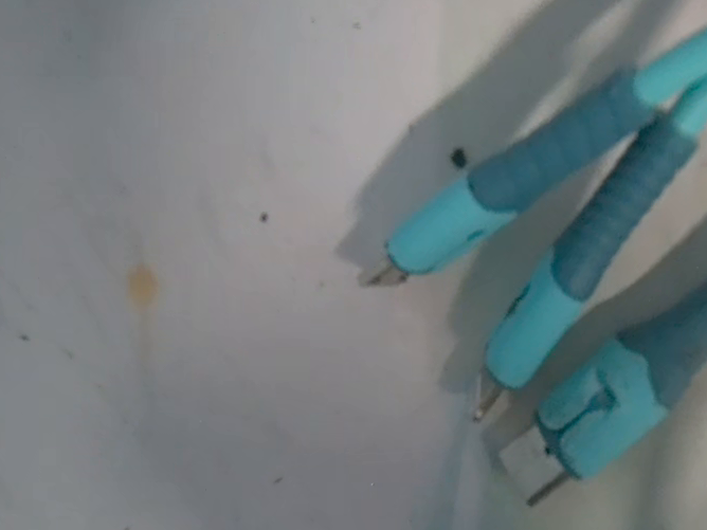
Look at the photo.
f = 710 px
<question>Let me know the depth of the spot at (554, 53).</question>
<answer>8.3 cm</answer>
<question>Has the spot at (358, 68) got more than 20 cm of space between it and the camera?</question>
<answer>no</answer>
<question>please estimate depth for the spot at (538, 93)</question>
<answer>8.4 cm</answer>
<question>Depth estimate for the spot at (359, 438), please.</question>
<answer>9.7 cm</answer>
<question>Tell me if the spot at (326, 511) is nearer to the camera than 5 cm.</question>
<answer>no</answer>
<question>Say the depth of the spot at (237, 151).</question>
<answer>10.2 cm</answer>
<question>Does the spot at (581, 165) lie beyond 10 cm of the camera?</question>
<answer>no</answer>
